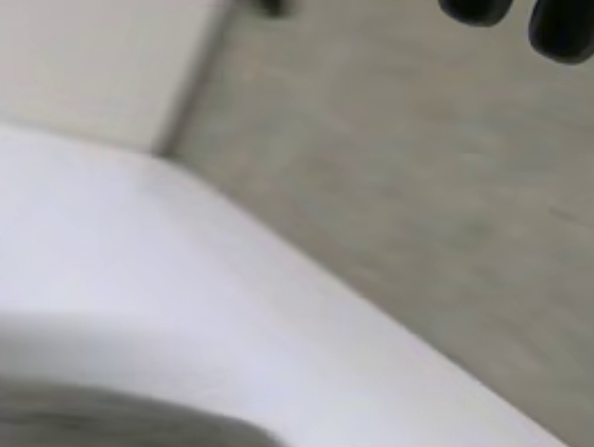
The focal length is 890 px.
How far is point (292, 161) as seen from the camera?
848mm

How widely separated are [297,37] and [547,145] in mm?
279

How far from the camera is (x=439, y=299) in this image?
2.427 feet

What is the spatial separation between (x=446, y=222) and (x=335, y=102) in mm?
162

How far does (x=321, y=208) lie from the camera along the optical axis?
821 millimetres

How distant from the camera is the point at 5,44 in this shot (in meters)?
0.748

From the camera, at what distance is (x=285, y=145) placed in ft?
2.809

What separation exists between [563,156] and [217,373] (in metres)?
0.346

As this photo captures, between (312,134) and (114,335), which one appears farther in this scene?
(312,134)

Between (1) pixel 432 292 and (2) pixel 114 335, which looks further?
(1) pixel 432 292

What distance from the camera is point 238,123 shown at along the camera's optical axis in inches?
35.32

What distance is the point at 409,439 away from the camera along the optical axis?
0.527m

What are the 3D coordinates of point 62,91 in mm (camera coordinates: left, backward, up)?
(217, -813, 122)

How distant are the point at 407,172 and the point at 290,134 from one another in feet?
0.447

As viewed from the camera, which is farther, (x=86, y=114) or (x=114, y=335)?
(x=86, y=114)

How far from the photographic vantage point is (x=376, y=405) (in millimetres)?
550

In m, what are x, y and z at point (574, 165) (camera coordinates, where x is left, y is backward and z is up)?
(-0.205, -0.684, 0.042)

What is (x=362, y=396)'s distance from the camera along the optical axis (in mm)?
556

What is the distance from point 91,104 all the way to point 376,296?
32.5cm

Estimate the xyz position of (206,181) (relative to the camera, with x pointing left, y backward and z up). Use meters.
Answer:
(0.093, -0.912, 0.042)

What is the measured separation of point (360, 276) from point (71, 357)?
1.311 ft
